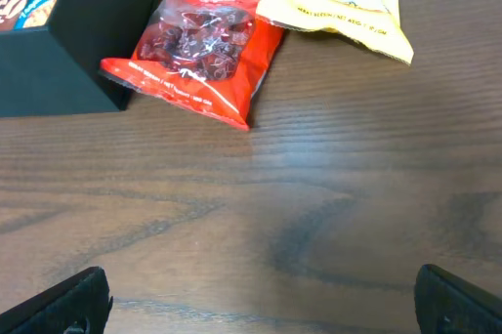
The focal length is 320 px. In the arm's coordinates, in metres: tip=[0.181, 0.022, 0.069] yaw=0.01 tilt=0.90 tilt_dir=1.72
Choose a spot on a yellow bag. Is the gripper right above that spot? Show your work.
Yellow bag: at (362, 19)
Going straight down, the gripper lands at: (283, 308)
Gap right in the image: about 0.060 m
Gap up in the image: about 0.175 m
Image right, in the arm's axes = (cos(yaw), sin(yaw)) = (cos(0.01), sin(0.01)) = (1.000, 0.010)
Image up, in the arm's axes = (-sin(yaw), cos(yaw)) = (-0.010, 1.000)
Move = gap right * image right + gap up * image up = 0.060 * (1.000, 0.010) + 0.175 * (-0.010, 1.000) = (0.058, 0.176) m
Target = tip + move = (0.181, 0.022) + (0.058, 0.176) = (0.239, 0.198) m
Distance to move = sqrt(0.058^2 + 0.176^2) = 0.185 m
Lined up (within 0.02 m)? 0.185 >= 0.02, so no
